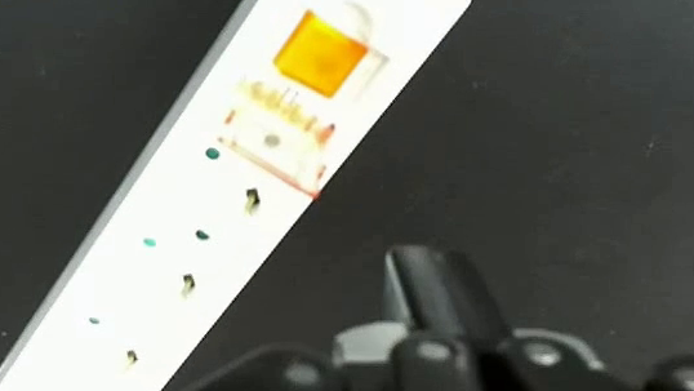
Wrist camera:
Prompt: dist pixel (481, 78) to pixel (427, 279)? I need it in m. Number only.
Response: 0.171

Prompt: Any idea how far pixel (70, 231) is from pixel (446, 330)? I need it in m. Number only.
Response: 0.238

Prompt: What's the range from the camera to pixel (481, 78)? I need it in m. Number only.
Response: 0.317

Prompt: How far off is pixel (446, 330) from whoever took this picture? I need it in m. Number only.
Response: 0.137

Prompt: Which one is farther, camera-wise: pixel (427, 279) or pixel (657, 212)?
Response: pixel (657, 212)

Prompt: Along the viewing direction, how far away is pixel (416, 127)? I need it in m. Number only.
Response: 0.326

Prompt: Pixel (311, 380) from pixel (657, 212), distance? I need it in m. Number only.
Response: 0.253

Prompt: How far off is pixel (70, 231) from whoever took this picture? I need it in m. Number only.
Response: 0.344

